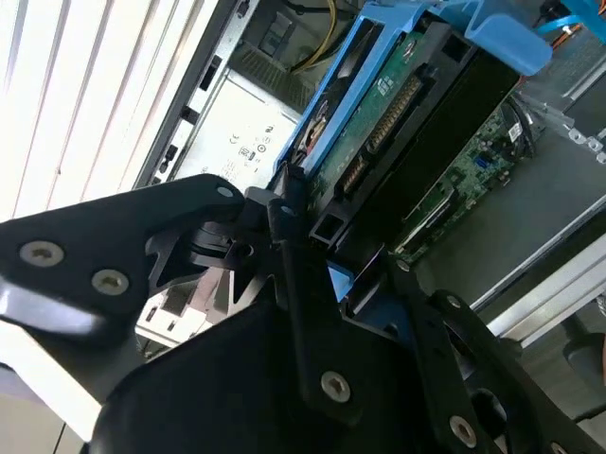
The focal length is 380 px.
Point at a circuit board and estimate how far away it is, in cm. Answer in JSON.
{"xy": [399, 66], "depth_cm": 11.5}
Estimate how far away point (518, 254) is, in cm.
36.3
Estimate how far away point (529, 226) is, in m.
0.37
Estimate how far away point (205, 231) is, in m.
0.10
